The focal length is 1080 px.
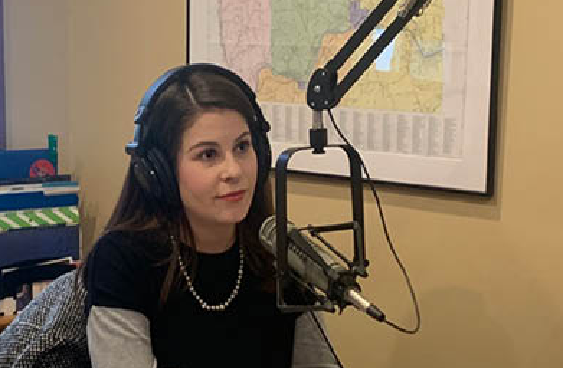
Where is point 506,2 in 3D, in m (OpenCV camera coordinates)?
(0.43, -0.35, 2.13)

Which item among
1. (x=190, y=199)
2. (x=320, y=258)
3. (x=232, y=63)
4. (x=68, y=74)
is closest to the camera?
(x=320, y=258)

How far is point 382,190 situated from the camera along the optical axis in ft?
7.68

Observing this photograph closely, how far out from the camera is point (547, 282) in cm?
211

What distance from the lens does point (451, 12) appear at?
86.0 inches

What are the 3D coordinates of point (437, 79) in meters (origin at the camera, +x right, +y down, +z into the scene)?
(0.31, -0.21, 2.22)

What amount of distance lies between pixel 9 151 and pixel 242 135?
4.29 feet

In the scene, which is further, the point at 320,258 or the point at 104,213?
the point at 104,213

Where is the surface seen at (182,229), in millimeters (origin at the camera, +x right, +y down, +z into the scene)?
(-163, 75, 1774)

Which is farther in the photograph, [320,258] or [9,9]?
[9,9]

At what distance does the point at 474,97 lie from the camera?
2.17 metres

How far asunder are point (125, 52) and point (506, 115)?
1.15 meters

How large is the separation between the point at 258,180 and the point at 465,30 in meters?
0.62

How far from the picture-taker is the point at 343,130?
237cm

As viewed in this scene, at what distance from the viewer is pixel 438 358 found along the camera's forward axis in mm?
2293

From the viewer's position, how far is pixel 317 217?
2469 millimetres

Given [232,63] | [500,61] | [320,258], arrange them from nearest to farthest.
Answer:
[320,258] < [500,61] < [232,63]

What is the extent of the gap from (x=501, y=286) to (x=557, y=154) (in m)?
0.29

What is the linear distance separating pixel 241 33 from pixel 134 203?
879 millimetres

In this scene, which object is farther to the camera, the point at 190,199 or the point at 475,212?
the point at 475,212

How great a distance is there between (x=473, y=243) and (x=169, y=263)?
0.74 meters

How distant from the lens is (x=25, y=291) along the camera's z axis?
2.74 meters

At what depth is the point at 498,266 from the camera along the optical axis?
7.16 ft
